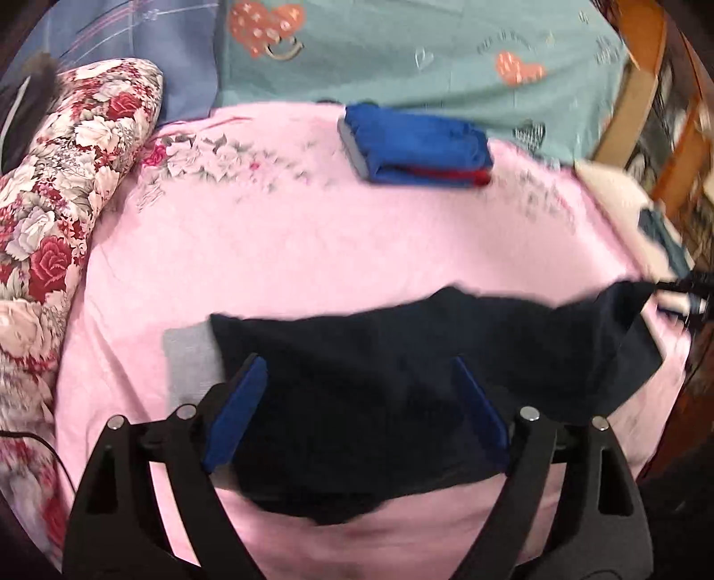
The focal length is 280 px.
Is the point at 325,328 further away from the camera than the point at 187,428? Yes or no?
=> yes
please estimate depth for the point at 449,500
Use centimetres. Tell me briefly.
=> Roughly 14.7 cm from the viewpoint.
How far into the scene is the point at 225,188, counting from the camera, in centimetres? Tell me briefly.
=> That's 31.7 cm.
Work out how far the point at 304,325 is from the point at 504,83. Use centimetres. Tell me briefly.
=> Estimated: 72.0 cm.
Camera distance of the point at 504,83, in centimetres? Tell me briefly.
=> 46.9 cm from the camera.
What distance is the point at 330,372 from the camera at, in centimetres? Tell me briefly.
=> The depth is 16.2 cm.
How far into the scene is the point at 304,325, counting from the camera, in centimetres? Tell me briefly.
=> Its depth is about 18.7 cm.
